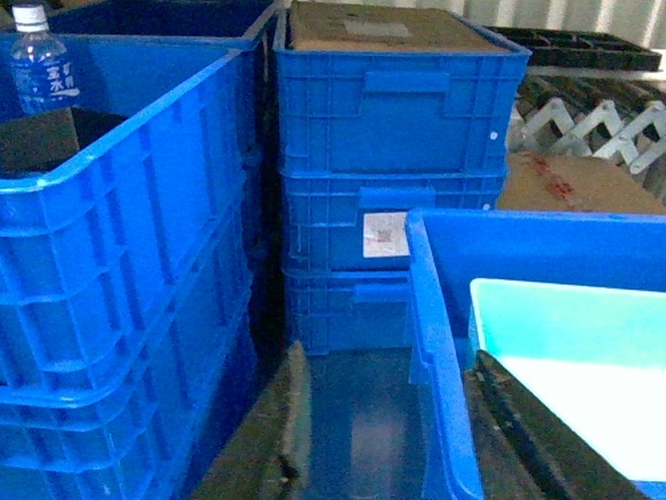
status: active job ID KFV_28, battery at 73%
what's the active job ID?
The active job ID is KFV_28.
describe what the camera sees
Several blue plastic crates, some stacked at the back, with a white bin inside the one on the right, a clear bottle at the upper left and blurry dark gripper fingers at the bottom.
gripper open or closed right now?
It's open, with a gap between the two fingers.
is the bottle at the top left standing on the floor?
No, it's up by the large blue crate on the left.
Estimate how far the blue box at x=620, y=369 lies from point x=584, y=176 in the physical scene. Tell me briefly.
Close to 0.583 m.
